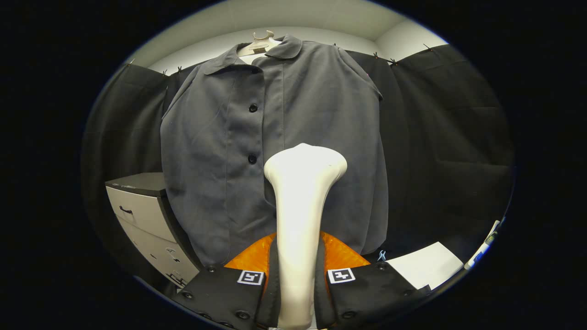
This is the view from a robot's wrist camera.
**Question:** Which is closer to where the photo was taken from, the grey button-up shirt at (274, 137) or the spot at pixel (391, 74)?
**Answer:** The grey button-up shirt at (274, 137).

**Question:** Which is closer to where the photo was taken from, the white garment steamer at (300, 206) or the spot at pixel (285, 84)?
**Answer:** The white garment steamer at (300, 206).

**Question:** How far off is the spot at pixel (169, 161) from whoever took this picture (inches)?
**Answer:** 8.6 inches.

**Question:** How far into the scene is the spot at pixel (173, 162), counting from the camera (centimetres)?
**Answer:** 22.4 centimetres.

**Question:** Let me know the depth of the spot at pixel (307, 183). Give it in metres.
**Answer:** 0.136 metres.

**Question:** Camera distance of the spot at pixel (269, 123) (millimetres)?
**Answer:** 235 millimetres.

